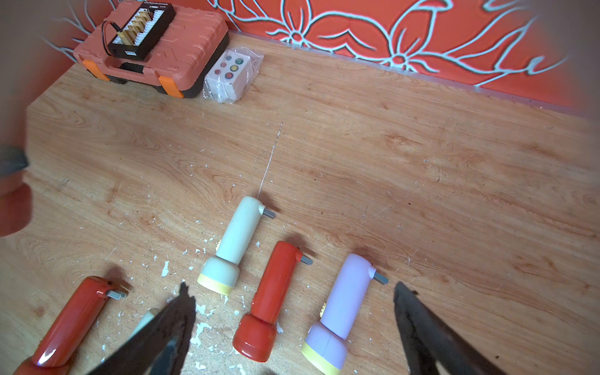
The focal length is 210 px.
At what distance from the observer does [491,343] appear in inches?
9.85

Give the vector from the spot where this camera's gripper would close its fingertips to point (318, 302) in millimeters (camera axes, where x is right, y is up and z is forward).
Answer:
(32, -98, 184)

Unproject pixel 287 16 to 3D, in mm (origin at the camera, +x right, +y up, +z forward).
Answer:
(-14, 351, 475)

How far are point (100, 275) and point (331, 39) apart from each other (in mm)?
589

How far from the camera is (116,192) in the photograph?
360mm

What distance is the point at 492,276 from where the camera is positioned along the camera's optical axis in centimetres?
27.8

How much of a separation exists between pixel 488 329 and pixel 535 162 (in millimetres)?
264

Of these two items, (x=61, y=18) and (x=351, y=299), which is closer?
(x=351, y=299)

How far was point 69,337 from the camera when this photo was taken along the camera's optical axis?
0.834 ft

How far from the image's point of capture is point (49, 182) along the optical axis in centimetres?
37.5

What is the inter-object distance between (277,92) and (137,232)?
1.119ft

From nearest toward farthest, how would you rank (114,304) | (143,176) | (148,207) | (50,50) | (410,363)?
(410,363) < (114,304) < (148,207) < (143,176) < (50,50)

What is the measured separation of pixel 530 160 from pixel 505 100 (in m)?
0.120

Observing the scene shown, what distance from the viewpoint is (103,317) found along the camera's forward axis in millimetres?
285

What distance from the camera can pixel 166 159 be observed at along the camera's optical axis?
381mm

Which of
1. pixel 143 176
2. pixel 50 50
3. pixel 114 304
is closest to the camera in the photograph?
pixel 114 304

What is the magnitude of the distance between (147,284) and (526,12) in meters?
0.683

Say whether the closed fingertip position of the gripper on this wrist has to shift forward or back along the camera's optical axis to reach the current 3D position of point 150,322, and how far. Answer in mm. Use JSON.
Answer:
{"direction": "back", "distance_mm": 21}

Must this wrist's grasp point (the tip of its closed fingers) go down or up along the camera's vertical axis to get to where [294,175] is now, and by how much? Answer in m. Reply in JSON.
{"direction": "up", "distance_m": 0.063}

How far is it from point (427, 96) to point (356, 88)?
13.5 cm

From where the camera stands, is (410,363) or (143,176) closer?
(410,363)

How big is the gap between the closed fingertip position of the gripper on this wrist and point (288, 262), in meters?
0.183

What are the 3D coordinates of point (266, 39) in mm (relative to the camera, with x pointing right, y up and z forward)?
(-66, 328, 515)

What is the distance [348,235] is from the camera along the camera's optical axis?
0.310 m

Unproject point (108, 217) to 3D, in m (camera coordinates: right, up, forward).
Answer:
(-0.303, -0.054, 0.343)

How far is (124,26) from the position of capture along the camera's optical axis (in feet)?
1.361

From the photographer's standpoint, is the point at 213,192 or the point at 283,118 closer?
the point at 213,192
